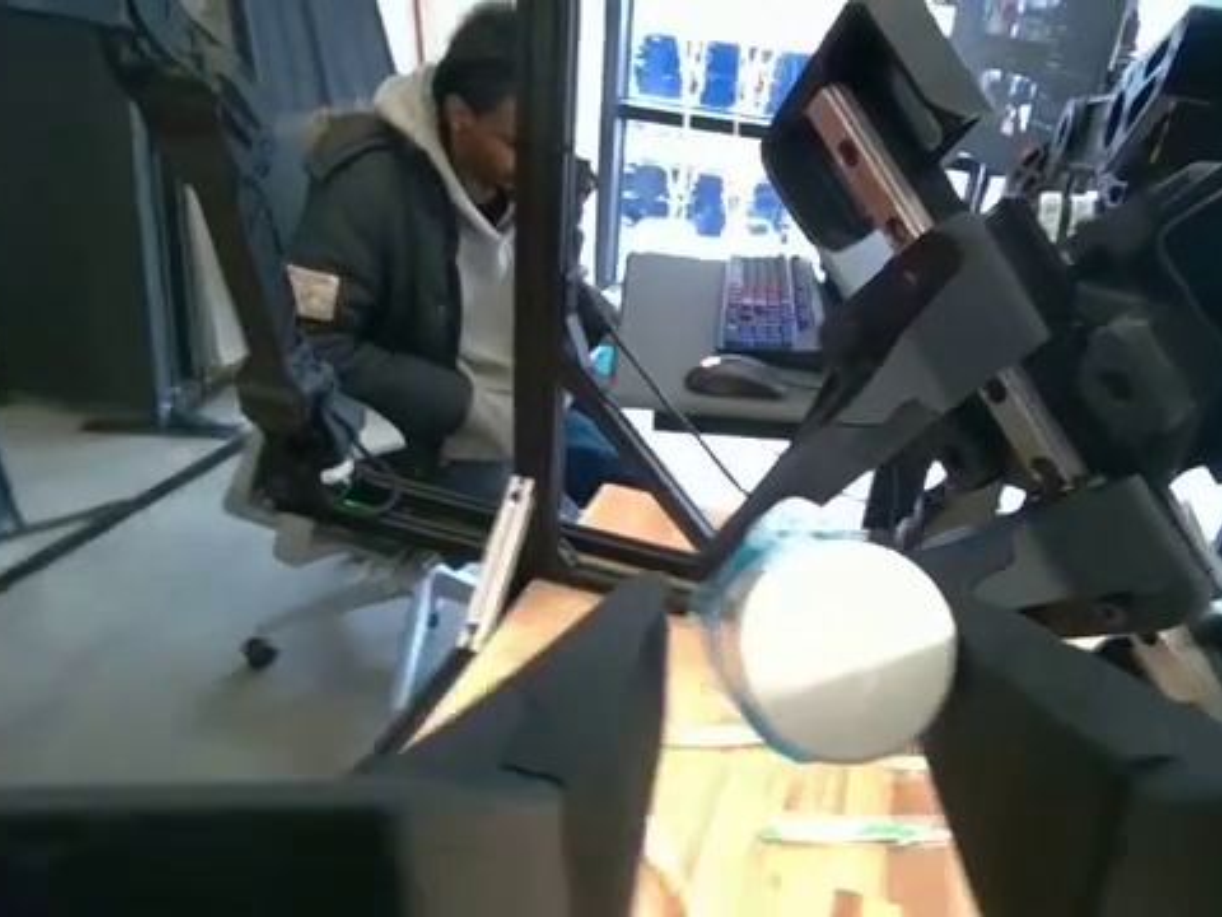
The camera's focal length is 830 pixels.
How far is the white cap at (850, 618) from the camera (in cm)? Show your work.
Real size ≈ 2.2 cm
Edges: (749, 720), (911, 558)
Size in pixels = √((911 − 749)² + (720 − 558)²) = 229 px
Distance from the camera = focal length × real size ÷ size in pixels = 830 × 2.2 ÷ 229 = 8.0 cm
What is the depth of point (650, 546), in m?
0.828
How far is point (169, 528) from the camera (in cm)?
207.4
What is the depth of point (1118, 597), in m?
0.162
